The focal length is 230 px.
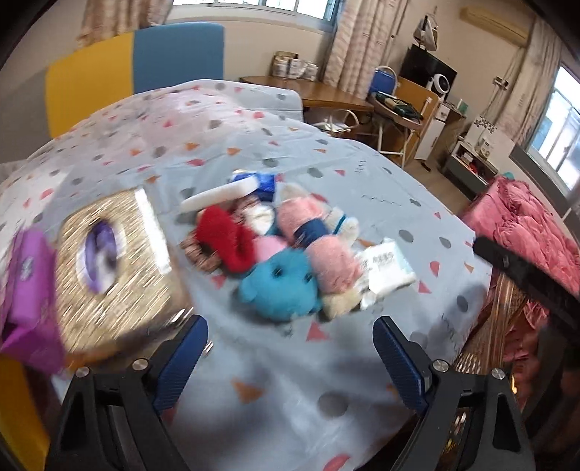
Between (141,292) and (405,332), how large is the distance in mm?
294

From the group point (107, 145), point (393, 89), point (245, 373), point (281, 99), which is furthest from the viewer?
point (393, 89)

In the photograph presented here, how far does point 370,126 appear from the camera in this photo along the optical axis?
62.67 inches

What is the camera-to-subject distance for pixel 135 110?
534mm

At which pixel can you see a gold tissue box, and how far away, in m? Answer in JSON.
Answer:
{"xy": [114, 269], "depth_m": 0.135}

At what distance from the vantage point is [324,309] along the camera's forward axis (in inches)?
9.66

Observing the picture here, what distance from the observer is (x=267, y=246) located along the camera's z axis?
275mm

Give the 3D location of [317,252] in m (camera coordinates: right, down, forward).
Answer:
(0.029, 0.018, 0.238)

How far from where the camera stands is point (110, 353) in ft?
0.33

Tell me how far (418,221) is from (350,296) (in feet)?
0.93

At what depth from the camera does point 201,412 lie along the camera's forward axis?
0.15m

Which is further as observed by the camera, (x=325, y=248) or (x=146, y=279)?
(x=325, y=248)

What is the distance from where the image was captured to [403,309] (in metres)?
0.27

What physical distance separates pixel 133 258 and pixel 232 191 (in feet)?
0.53

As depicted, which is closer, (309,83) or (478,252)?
(478,252)

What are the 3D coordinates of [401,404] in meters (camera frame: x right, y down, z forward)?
(0.129, 0.190, 0.183)

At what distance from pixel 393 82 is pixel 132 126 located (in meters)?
1.99

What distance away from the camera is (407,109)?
1.33 metres
